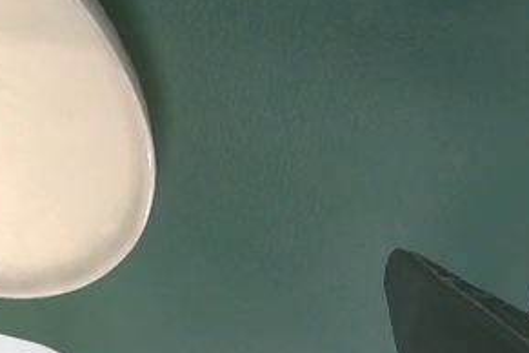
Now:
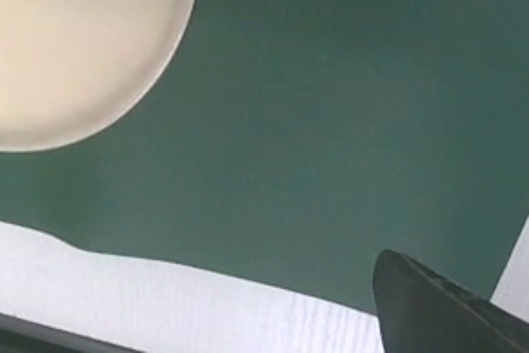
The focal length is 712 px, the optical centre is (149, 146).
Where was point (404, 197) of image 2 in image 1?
[387, 337]
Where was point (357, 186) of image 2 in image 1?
[339, 327]
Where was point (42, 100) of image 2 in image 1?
[22, 254]
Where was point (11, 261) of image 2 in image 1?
out of view
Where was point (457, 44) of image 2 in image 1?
[425, 222]
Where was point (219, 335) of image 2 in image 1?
out of view
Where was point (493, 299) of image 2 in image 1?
out of view
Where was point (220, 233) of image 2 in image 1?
out of view
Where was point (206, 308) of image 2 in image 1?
out of view
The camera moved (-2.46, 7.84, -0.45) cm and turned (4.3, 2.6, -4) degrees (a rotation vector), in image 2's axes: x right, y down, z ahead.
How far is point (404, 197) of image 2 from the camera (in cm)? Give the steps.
Match in image 1: (387, 337)
Lens distortion: small
Corrected for the turn = (387, 337) rotated by (-4.3, -2.6, 4) degrees = (341, 408)
Shift in y = 408 − 197 = 211 px
Pixels from centre = 408 − 146 = 262 px
Depth = (focal length × move down − pixels from centre × move ahead) ÷ shift = (712 × 7.84 − 262 × (-0.45)) ÷ 211 = (5582.08 − (-117.9)) ÷ 211 = 5699.98 ÷ 211 = 27.0 cm
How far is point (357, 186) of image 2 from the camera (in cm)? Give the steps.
Match in image 1: (339, 327)
Lens distortion: small
Corrected for the turn = (339, 327) rotated by (-4.3, -2.6, 4) degrees = (294, 395)
Shift in y = 395 − 186 = 209 px
Pixels from centre = 395 − 146 = 249 px
Depth = (focal length × move down − pixels from centre × move ahead) ÷ shift = (712 × 7.84 − 249 × (-0.45)) ÷ 209 = (5582.08 − (-112.05)) ÷ 209 = 5694.13 ÷ 209 = 27.2 cm
